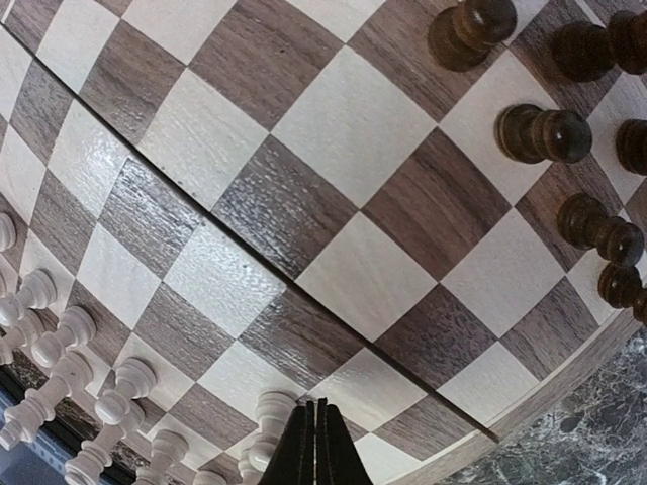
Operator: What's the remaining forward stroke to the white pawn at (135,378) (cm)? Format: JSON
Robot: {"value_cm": 1.7}
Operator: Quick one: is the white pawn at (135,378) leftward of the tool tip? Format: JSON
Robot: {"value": true}
